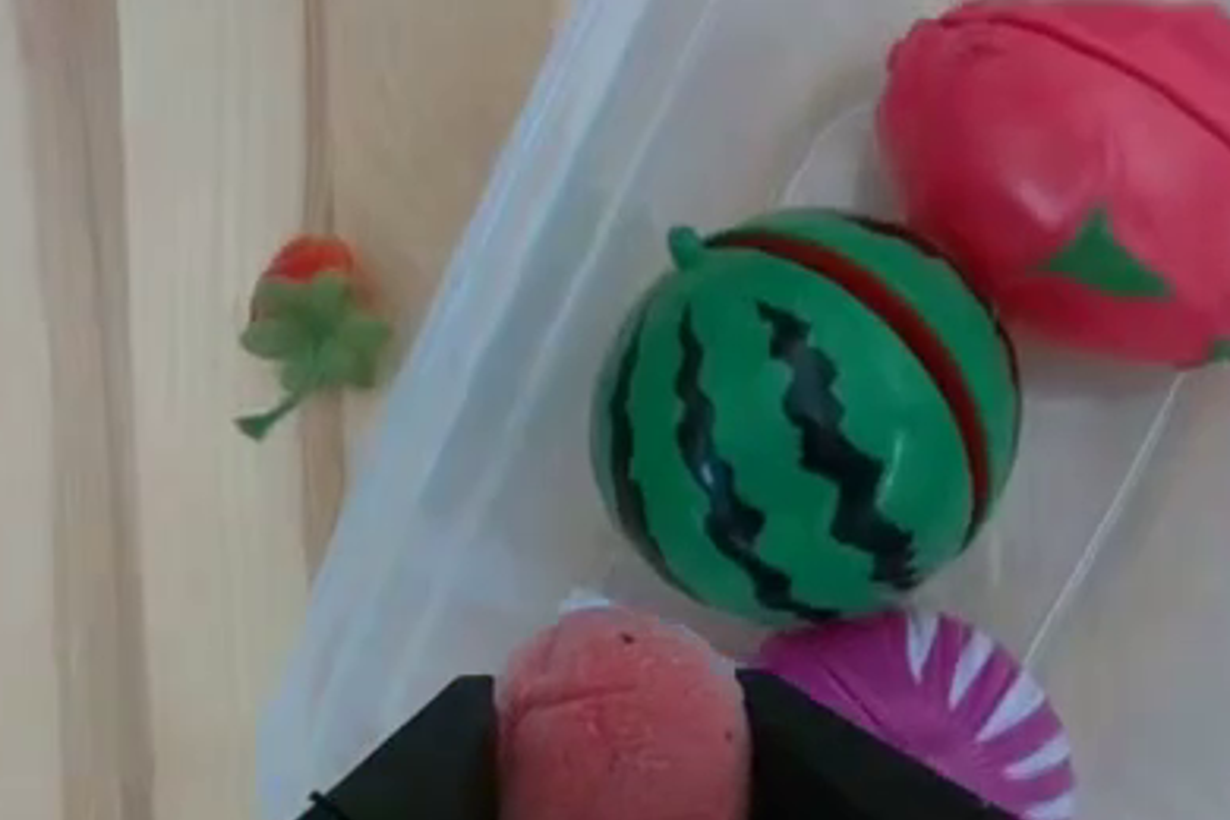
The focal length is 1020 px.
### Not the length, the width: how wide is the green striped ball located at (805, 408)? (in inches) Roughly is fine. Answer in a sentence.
My estimate is 2 inches.

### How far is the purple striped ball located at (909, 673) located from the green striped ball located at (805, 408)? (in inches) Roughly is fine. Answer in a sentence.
My estimate is 2 inches.

